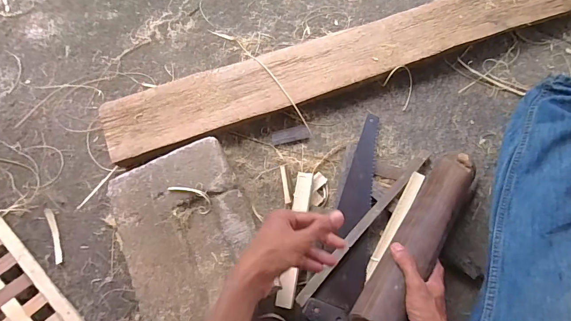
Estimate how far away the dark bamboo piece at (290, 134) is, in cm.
73.0
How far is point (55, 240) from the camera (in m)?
0.65
